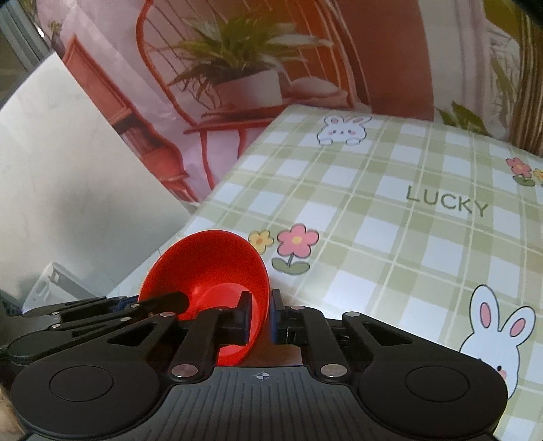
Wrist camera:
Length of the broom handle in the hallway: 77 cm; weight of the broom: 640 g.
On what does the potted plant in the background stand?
The potted plant stands on a red chair.
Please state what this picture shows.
The picture shows a black gripper at a red cup on a checked cloth decorated with rabbits and flowers, with a potted plant and red furniture in the background.
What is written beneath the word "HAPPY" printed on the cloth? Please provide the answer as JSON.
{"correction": "The word printed on the cloth is LUCKY, not HAPPY.", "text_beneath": null}
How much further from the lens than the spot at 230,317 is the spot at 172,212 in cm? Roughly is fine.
100 centimetres
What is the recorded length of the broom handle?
The recorded length of the broom handle is 77 cm.
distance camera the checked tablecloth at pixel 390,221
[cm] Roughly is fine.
23 centimetres
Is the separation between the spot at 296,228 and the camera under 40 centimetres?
yes
